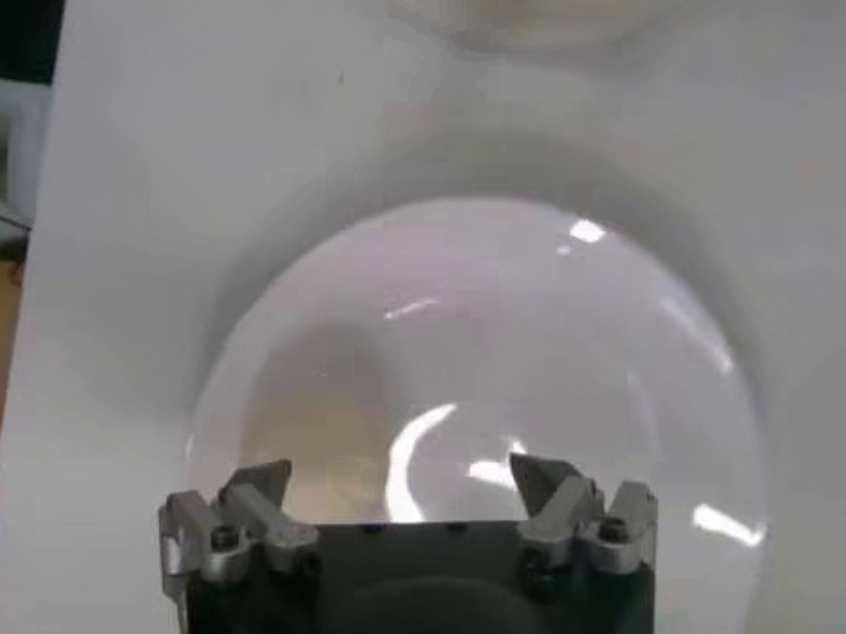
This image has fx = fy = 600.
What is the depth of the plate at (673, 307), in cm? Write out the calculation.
True size ≈ 29.7 cm
Edge pixels: (258, 303), (761, 490)
Apparent size = √((761 − 258)² + (490 − 303)²) = 537 px
Depth = focal length × true size ÷ apparent size = 600 × 29.7 ÷ 537 = 33.2 cm
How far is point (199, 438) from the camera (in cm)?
31.6
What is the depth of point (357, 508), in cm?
33.2
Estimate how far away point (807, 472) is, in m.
0.355
